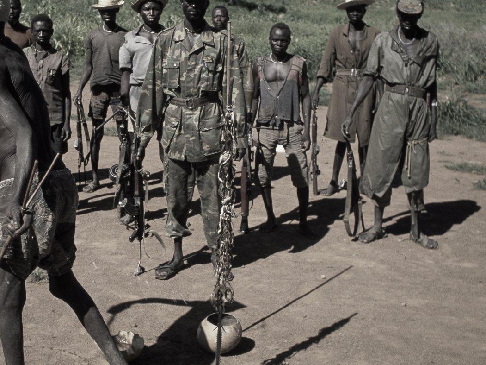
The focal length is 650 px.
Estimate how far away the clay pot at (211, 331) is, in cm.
430.5
